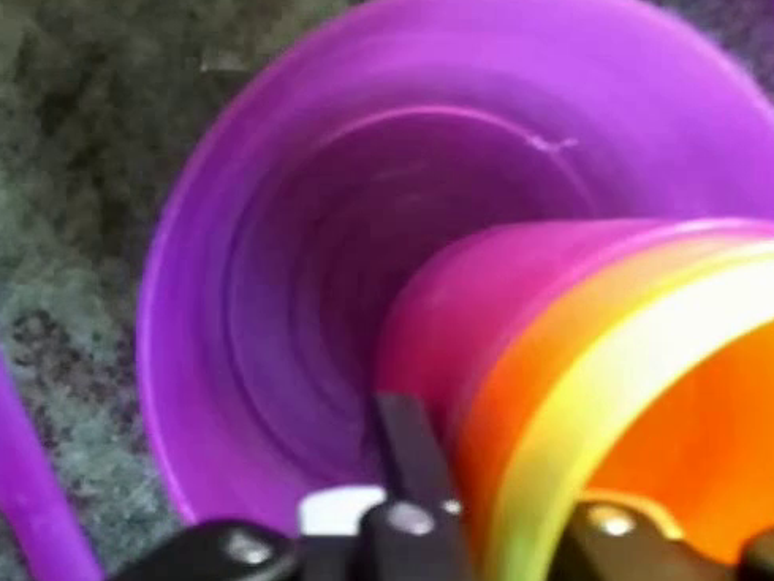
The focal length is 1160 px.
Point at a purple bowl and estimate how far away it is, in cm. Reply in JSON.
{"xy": [282, 255], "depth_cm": 22.8}
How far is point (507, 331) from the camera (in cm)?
14.9
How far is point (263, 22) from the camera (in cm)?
22.7
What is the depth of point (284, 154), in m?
0.222
